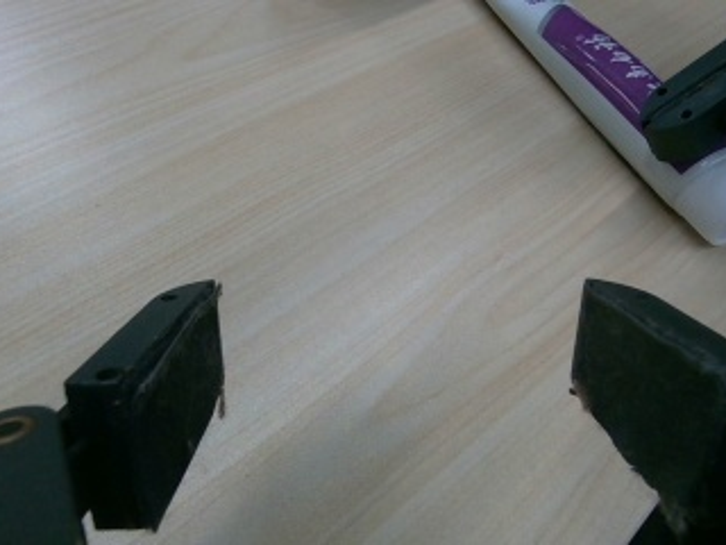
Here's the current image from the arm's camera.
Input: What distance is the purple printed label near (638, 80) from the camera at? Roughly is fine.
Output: 20 cm.
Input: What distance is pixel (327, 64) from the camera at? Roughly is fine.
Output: 23 cm.
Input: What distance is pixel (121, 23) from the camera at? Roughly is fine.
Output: 23 cm.
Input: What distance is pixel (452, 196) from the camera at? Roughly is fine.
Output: 19 cm.
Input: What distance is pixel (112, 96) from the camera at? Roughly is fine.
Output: 20 cm.
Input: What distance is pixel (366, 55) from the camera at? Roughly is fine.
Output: 24 cm.
